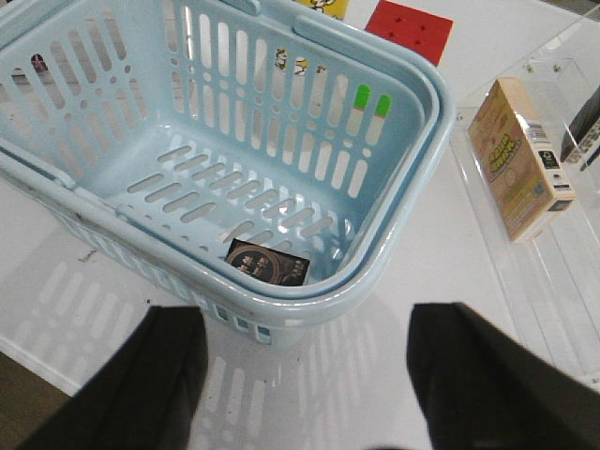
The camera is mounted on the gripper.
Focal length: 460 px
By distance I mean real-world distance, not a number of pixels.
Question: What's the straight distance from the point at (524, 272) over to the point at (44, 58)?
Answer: Roughly 18.5 inches.

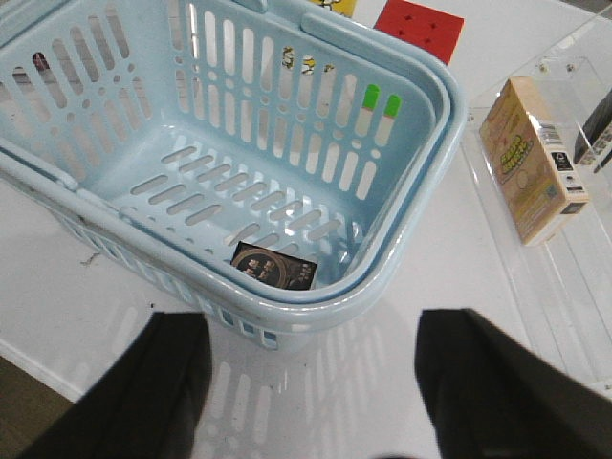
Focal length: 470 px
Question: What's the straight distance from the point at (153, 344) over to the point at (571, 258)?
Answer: Roughly 19.1 inches.

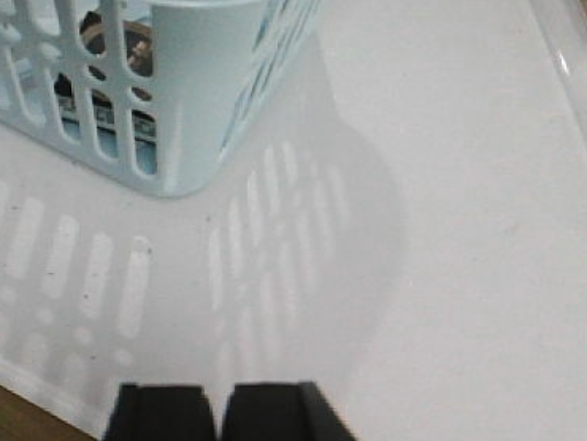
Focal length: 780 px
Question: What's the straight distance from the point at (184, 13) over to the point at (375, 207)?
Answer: Roughly 7.2 inches.

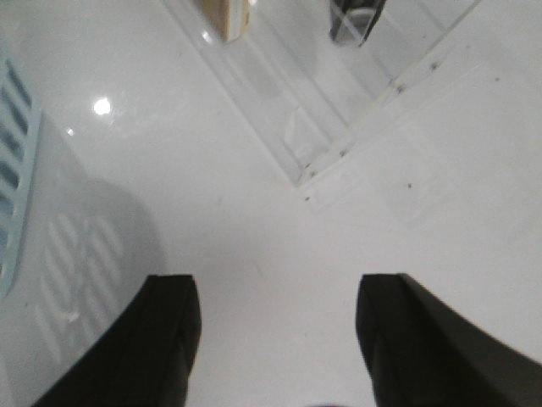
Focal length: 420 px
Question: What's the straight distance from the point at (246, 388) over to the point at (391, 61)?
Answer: Roughly 12.0 inches.

